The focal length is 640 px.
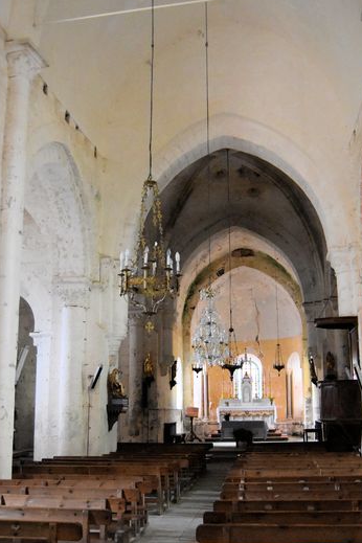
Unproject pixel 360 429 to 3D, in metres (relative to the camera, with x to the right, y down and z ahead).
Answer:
(3.57, 3.14, 12.51)

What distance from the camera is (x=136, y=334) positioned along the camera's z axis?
2043cm

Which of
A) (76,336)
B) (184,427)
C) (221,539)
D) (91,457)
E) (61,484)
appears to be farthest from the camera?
(184,427)

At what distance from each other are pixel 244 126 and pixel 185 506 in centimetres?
825

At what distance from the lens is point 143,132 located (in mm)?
14025

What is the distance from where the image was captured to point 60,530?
4057mm

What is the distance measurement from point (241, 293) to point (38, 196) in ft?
64.4

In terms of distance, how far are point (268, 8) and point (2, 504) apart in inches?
406

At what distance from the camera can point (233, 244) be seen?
87.9 ft

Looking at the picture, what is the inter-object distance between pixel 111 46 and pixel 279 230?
487 inches

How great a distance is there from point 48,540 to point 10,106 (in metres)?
6.73

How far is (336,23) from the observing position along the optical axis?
10730 mm

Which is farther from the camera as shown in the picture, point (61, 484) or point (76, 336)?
point (76, 336)

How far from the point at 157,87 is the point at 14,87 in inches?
210

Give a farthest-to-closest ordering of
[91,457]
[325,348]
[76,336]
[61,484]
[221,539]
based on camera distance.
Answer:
1. [325,348]
2. [76,336]
3. [91,457]
4. [61,484]
5. [221,539]

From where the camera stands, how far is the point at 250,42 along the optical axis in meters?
13.3

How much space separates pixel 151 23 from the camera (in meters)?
12.8

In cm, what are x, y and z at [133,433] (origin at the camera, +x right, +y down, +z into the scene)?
(-151, 515, 2021)

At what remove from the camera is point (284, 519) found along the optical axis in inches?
166

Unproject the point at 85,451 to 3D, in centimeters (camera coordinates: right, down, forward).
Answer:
(-186, 351, 1242)

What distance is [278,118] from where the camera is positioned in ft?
44.8

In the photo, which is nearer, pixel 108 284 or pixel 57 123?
pixel 57 123

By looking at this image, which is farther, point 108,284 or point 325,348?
point 325,348
